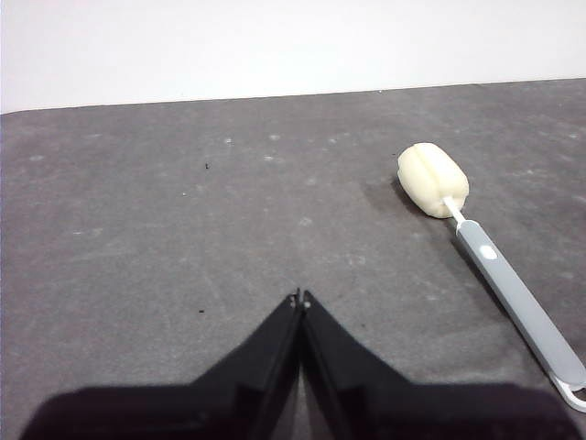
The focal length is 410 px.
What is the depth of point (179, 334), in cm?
27.6
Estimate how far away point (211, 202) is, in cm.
42.7
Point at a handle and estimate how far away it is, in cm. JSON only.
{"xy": [548, 344], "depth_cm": 25.4}
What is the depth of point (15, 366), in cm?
25.5
